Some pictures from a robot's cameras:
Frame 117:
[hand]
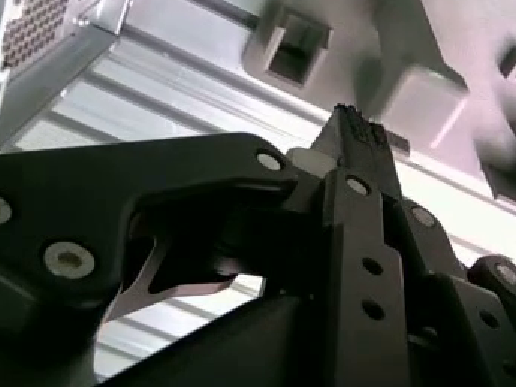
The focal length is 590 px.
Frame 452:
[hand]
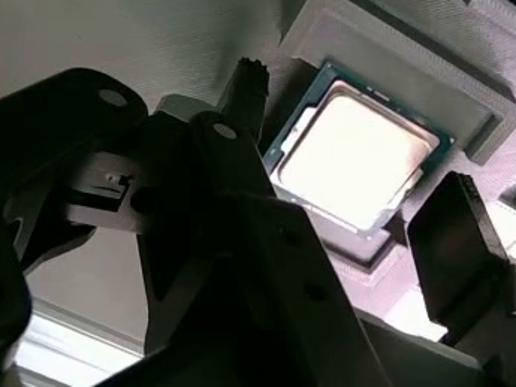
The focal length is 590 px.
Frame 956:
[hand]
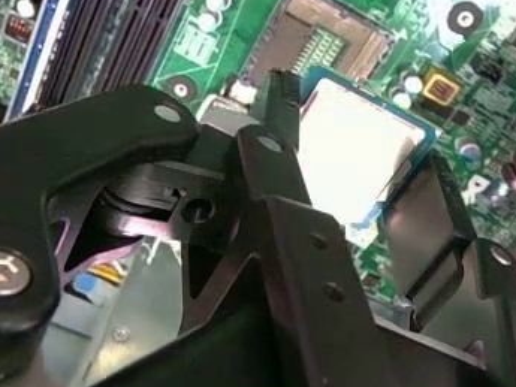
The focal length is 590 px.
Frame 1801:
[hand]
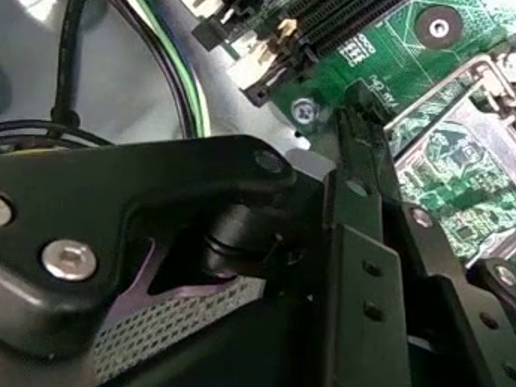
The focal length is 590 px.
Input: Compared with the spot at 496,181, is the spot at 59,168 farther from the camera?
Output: no
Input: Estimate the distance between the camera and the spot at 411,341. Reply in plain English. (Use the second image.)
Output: In camera coordinates, the spot at 411,341 has a depth of 3.4 inches.
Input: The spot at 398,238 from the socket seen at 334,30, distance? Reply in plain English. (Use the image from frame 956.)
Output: The straight-line distance between the spot at 398,238 and the socket seen at 334,30 is 3.6 inches.
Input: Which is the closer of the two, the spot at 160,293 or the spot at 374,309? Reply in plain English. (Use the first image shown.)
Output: Between the spot at 374,309 and the spot at 160,293, the nearer to the camera turns out to be the spot at 374,309.
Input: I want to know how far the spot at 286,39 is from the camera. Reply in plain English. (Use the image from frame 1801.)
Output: From where the picture was taken, the spot at 286,39 is about 5.8 inches away.
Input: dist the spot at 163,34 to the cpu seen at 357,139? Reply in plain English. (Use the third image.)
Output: In the real scene, the spot at 163,34 and the cpu seen at 357,139 are separated by 3.7 inches, point to point.
